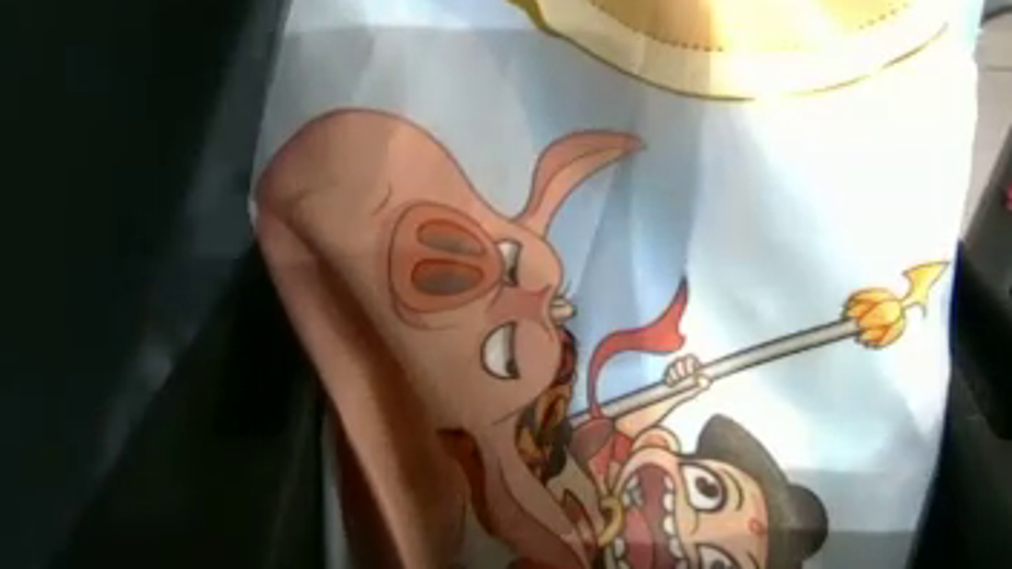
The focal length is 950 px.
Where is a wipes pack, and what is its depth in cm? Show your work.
Position in the image: (619, 136)
Endpoints: (278, 57), (960, 213)
Apparent size = sqrt((960 - 278)**2 + (213 - 57)**2) = 700 px
Actual size ~ 7.0 cm
Depth = focal length * actual size / apparent size = 950 * 7.0 / 700 = 9.5 cm
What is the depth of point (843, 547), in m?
0.087
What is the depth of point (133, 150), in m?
0.248
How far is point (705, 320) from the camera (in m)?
0.089
